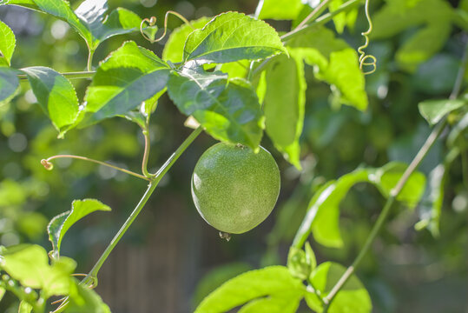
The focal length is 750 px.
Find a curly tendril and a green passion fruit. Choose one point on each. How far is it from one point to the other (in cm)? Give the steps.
Curly tendril: pixel (154, 23), depth ≈ 49.5 cm
Green passion fruit: pixel (234, 187), depth ≈ 44.3 cm
Gap across the image ≈ 11.9 cm
Depth gap = 49.5 - 44.3 = 5.2 cm
Total distance = √(gap across the image² + depth gap²) = √(11.9² + 5.2²) = 13.0 cm
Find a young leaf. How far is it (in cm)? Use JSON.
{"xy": [286, 105], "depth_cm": 58.5}
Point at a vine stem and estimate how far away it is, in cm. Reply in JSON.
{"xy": [141, 204], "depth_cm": 43.5}
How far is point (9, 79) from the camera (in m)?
0.39
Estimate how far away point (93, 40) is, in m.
0.47
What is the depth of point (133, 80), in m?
0.40
